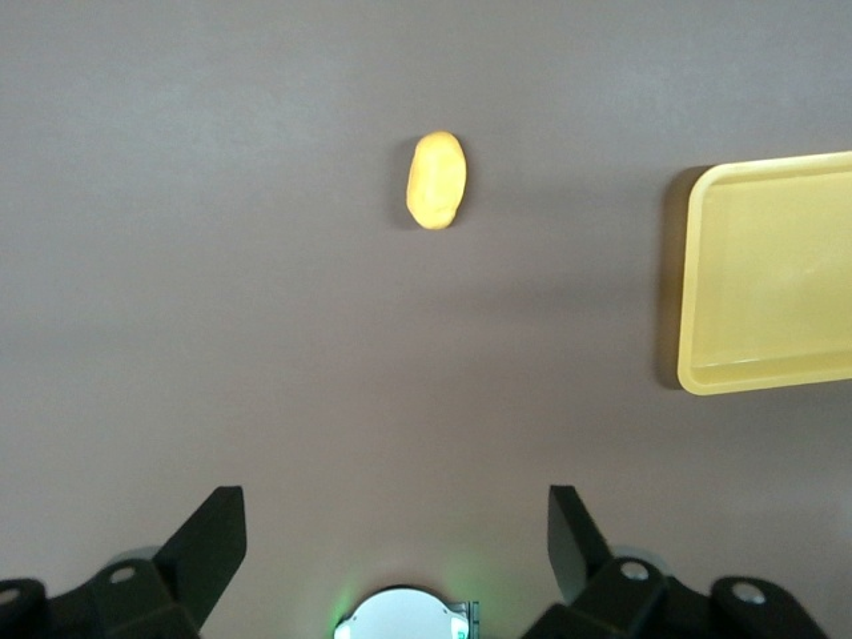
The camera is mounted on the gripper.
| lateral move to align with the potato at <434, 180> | Right 0.5 inches |
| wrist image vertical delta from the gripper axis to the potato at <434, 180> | Up 6.6 inches |
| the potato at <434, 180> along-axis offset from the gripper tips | 13.1 inches |
